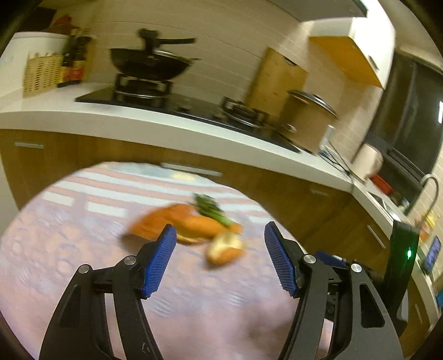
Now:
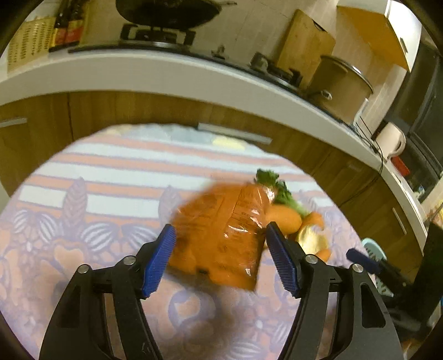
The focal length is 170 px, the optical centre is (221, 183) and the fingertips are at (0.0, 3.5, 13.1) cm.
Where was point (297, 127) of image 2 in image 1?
[247, 163]
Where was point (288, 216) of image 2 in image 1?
[214, 226]
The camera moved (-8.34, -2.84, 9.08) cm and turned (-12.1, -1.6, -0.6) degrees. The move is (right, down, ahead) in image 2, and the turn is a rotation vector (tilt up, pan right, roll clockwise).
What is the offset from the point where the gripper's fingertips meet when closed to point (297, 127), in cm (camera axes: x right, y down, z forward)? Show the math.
Match in image 1: (247, 163)
Lens distortion: too large to triangulate
Estimated depth ≈ 29.5 cm
Right of the camera ≈ 14.7 cm
Down from the camera ≈ -10.8 cm
Offset = (right, down, depth) - fingertips = (14.7, -10.8, 29.5) - (0.0, 3.5, 13.1) = (14.7, -14.3, 16.4) cm
Between the fingers? no
